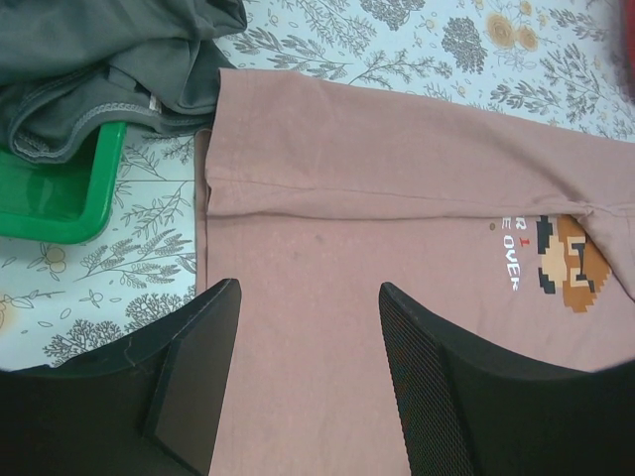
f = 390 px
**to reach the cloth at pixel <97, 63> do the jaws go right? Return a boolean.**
false

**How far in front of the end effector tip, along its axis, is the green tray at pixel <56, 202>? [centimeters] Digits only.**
9.1

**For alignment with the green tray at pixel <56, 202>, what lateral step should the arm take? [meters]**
left: 0.159

